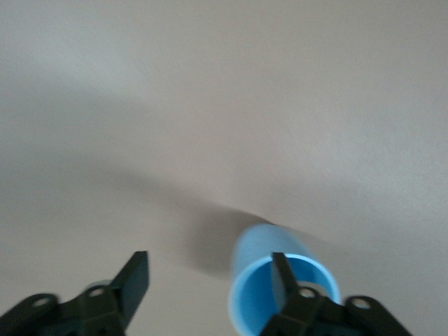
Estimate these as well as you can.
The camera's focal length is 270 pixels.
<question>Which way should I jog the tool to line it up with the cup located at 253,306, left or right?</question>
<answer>Horizontally, the cup located at 253,306 is offset from the gripper to the right.</answer>
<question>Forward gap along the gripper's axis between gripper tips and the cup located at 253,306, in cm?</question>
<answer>Measured along the approach axis, the fingertips are short of the cup located at 253,306 by 4.3cm.</answer>
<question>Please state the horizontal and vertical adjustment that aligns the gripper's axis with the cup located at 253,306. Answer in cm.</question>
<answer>To center the cup located at 253,306 on the tool axis, the gripper moves 3.1cm right and 4.7cm down.</answer>
